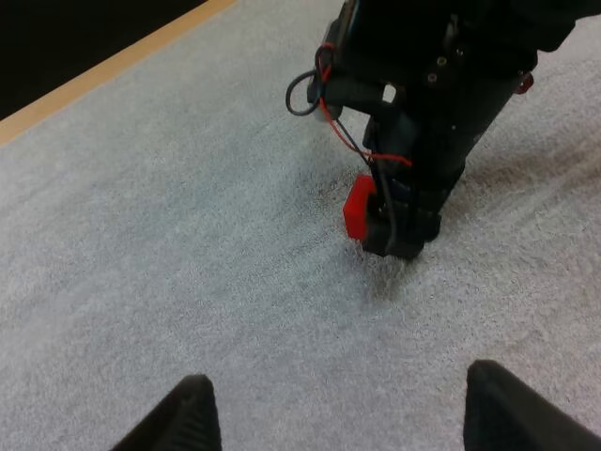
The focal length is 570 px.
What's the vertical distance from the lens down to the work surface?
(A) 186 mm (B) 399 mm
B
